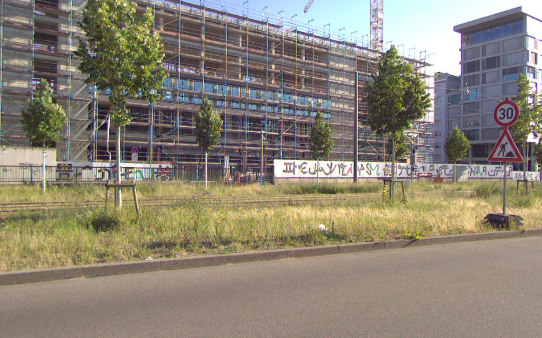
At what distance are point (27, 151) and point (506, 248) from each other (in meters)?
35.8

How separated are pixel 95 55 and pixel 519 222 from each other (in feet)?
33.6

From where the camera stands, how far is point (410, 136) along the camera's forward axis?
7435cm

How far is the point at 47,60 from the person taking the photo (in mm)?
41547

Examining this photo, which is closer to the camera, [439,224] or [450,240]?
[450,240]

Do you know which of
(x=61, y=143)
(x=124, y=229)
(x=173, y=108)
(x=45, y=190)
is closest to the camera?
(x=124, y=229)

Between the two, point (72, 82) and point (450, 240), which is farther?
point (72, 82)

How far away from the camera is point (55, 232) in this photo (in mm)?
7138

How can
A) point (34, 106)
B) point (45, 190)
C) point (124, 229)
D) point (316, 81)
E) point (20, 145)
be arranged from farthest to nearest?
point (316, 81)
point (20, 145)
point (34, 106)
point (45, 190)
point (124, 229)

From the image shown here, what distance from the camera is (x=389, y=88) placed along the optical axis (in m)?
14.9

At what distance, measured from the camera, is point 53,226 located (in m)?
7.82

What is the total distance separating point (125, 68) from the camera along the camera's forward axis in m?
9.56

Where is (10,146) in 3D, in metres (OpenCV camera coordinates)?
(-21.62, -1.78, 32.52)

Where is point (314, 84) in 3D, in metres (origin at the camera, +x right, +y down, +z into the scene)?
(6.71, -12.84, 64.84)

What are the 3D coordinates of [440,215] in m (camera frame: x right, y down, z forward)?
(4.20, 1.10, 10.47)

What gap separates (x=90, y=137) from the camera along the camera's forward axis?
39.9 metres

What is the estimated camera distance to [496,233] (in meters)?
9.15

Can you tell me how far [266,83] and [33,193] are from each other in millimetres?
39119

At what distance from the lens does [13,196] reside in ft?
57.8

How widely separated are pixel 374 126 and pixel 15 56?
37365mm

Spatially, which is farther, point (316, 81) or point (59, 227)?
point (316, 81)

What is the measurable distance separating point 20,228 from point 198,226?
3637mm

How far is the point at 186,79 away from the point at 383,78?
120ft
